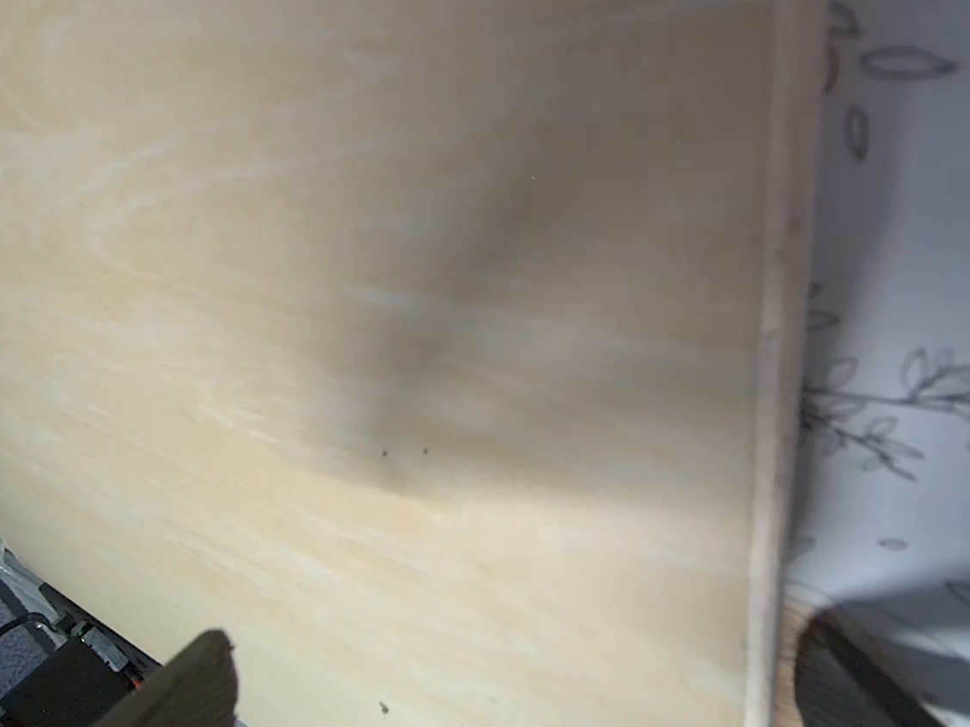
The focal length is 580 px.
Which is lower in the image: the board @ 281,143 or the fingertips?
the fingertips
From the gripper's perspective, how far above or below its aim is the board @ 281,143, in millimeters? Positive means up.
+74
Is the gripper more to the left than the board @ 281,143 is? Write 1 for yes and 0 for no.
0
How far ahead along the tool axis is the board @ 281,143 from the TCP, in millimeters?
20
